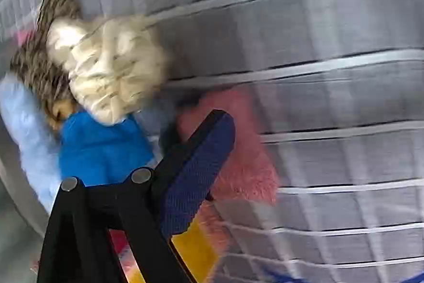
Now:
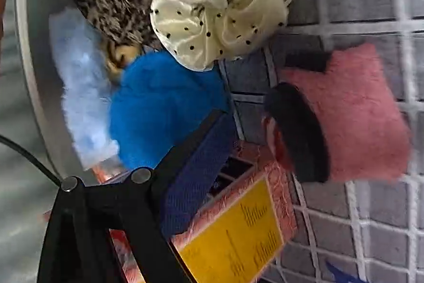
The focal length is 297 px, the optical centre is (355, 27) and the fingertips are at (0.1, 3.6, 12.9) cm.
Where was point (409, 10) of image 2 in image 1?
[263, 62]
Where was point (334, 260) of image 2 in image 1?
[267, 264]
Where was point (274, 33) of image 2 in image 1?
[160, 89]
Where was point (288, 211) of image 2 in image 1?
[216, 227]
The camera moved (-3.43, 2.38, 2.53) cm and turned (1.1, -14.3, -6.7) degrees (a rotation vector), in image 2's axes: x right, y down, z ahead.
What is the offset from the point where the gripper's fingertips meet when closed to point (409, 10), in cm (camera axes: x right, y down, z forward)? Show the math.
Match in image 1: (263, 62)
Lens distortion: small
With the camera's turn undone = (263, 62) rotated by (-1.1, 14.3, 6.7) degrees = (336, 60)
Parallax in x = 336 − 409 = -73 px
Pixels from centre = 336 − 355 = -19 px
Depth = (focal length × move right − pixels from centre × move ahead) / parallax = (297 × (-3.43) − (-19) × 2.53) / (-73) = (-1018.71 − (-48.07)) / (-73) = -970.64 / (-73) = 13.3 cm
Right of the camera = (x − centre x) × depth / focal length = (409 − 355) × 13.3 / 297 = 2.4 cm
Down from the camera = (y − centre y) × depth / focal length = (10 − 27) × 13.3 / 297 = -0.8 cm
From the fingertips = (right, down, depth) − fingertips = (2.4, -0.8, 13.3) − (0.1, 3.6, 12.9) = (2.3, -4.4, 0.4) cm
Would the fingertips close on that exact spot? no
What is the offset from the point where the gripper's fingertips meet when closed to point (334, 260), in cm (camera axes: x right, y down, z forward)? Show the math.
Match in image 1: (267, 264)
Lens distortion: too large to triangulate
Depth ≈ 16.7 cm
Right of the camera ≈ -1.5 cm
Down from the camera ≈ 16.9 cm
From the fingertips = (right, down, depth) − fingertips = (-1.5, 16.9, 16.7) − (0.1, 3.6, 12.9) = (-1.6, 13.3, 3.8) cm
Would the fingertips close on that exact spot? no
